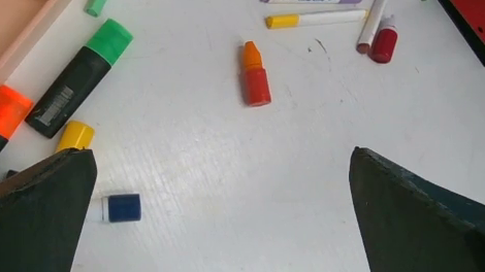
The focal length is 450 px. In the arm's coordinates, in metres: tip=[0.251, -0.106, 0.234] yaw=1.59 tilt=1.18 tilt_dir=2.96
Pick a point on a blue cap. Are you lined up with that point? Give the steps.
Blue cap: at (124, 204)
Where the gripper would land if lowered straight down: (96, 193)
Offset right in the picture: about 0.017 m
Offset up in the picture: about -0.008 m
Picture right, in the arm's axes = (cos(yaw), sin(yaw)) = (cos(1.59), sin(1.59)) = (-0.019, 1.000)
Picture up, in the arm's axes = (-sin(yaw), cos(yaw)) = (-1.000, -0.019)
Move = offset right * picture right + offset up * picture up = 0.017 * (-0.019, 1.000) + (-0.008) * (-1.000, -0.019) = (0.008, 0.017) m
Goal = tip + move = (0.251, -0.106) + (0.008, 0.017) = (0.259, -0.089) m
Distance to move = sqrt(0.008^2 + 0.017^2) = 0.019 m
Lined up (within 0.02 m)? 0.019 < 0.02, so yes
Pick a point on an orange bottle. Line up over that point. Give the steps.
Orange bottle: at (257, 93)
Where the gripper would land if lowered straight down: (96, 193)
Offset right in the picture: about 0.128 m
Offset up in the picture: about 0.090 m
Picture right, in the arm's axes = (cos(yaw), sin(yaw)) = (cos(1.59), sin(1.59)) = (-0.019, 1.000)
Picture up, in the arm's axes = (-sin(yaw), cos(yaw)) = (-1.000, -0.019)
Move = offset right * picture right + offset up * picture up = 0.128 * (-0.019, 1.000) + 0.090 * (-1.000, -0.019) = (-0.092, 0.126) m
Goal = tip + move = (0.251, -0.106) + (-0.092, 0.126) = (0.159, 0.020) m
Distance to move = sqrt((-0.092)^2 + 0.126^2) = 0.156 m
Lined up before the move (within 0.02 m)? 0.156 >= 0.02, so no
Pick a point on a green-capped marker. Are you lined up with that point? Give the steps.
Green-capped marker: at (93, 62)
Where the gripper would land if lowered straight down: (96, 193)
Offset right in the picture: about -0.013 m
Offset up in the picture: about 0.098 m
Picture right, in the arm's axes = (cos(yaw), sin(yaw)) = (cos(1.59), sin(1.59)) = (-0.019, 1.000)
Picture up, in the arm's axes = (-sin(yaw), cos(yaw)) = (-1.000, -0.019)
Move = offset right * picture right + offset up * picture up = -0.013 * (-0.019, 1.000) + 0.098 * (-1.000, -0.019) = (-0.098, -0.015) m
Goal = tip + move = (0.251, -0.106) + (-0.098, -0.015) = (0.153, -0.121) m
Distance to move = sqrt((-0.098)^2 + (-0.015)^2) = 0.099 m
Lined up (within 0.02 m)? 0.099 >= 0.02, so no
